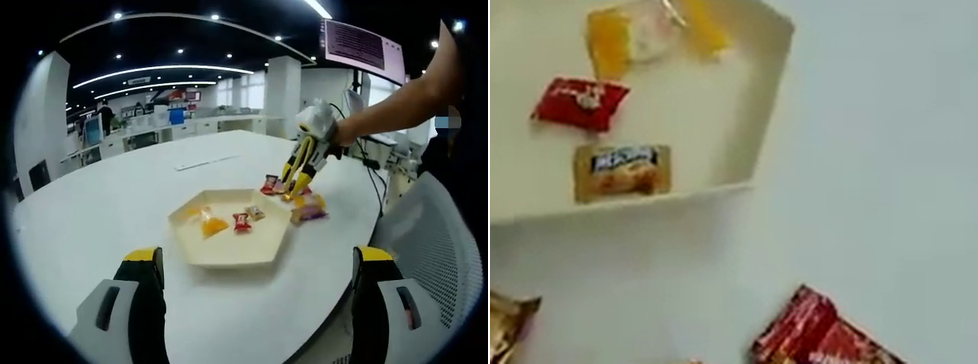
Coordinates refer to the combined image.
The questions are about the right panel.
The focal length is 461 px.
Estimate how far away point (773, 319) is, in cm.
17.1
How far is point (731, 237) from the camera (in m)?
0.192
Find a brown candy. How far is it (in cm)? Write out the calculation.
Pixel: (620, 172)
Edges: (574, 176), (671, 163)
Size in the image = sqrt((671 - 574)^2 + (176 - 163)^2) = 98 px
Actual size: about 4.2 cm
Depth = focal length * actual size / size in the image = 461 * 4.2 / 98 = 19.8 cm
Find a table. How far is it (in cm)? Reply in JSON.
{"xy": [948, 42], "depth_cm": 29.7}
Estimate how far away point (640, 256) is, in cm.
18.5
